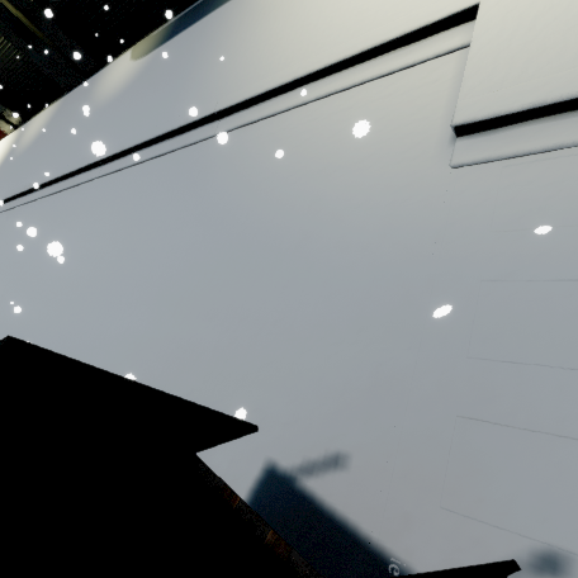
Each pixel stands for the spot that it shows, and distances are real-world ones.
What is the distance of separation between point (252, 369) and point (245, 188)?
11.6 feet

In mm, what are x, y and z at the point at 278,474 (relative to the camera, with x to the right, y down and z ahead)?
(-132, 2137, 4488)

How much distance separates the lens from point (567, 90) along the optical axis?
179 inches

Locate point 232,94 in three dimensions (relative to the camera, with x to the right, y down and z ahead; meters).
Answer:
(-1.20, -3.95, 8.64)

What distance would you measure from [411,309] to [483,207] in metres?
1.35

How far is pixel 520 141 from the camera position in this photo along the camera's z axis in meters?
4.81

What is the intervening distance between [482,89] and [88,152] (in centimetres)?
1151

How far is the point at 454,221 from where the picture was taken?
4.86 m

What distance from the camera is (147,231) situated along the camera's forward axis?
28.7 feet

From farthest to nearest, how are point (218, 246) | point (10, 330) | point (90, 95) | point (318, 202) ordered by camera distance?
point (90, 95), point (10, 330), point (218, 246), point (318, 202)

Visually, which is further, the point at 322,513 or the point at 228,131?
the point at 228,131

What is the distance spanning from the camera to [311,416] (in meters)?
4.61

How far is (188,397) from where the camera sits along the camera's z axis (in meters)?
5.81

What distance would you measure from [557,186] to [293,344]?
3.20 meters

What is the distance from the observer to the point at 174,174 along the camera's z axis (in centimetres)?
923

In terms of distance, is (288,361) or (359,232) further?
(359,232)

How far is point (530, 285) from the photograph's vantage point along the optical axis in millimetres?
4100

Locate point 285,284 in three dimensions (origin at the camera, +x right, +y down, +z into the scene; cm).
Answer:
(-7, -4, 580)

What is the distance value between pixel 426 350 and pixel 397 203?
2.03 meters

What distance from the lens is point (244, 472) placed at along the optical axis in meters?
4.72

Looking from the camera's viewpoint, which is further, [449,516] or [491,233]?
[491,233]

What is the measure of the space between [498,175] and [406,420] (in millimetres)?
2865

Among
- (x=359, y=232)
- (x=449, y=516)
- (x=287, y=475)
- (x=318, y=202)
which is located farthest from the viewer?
(x=318, y=202)
